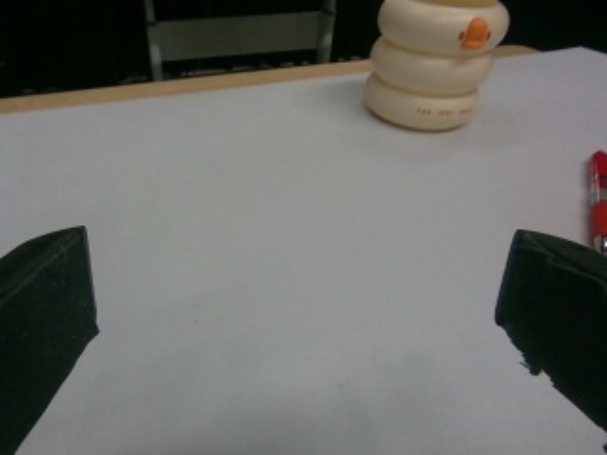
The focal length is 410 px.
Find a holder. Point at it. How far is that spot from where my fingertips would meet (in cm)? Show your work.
Where the fingertips would meet: at (291, 255), depth: about 11.4 cm
Holder: at (437, 59), depth: about 32.9 cm
Forward = object depth - fingertip depth = 32.9 - 11.4 = 21.5 cm
Right of the fingertips: about 13.6 cm
Down from the fingertips: about -14.3 cm
Straight-line distance = sqrt(forward^2 + right^2 + down^2) = sqrt(21.5^2 + 13.6^2 + (-14.3)^2) = 29.2 cm
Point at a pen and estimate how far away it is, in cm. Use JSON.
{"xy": [602, 201], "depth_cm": 27.5}
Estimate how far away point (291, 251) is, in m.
0.25
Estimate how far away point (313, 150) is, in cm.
34.3
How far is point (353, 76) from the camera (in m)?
0.48
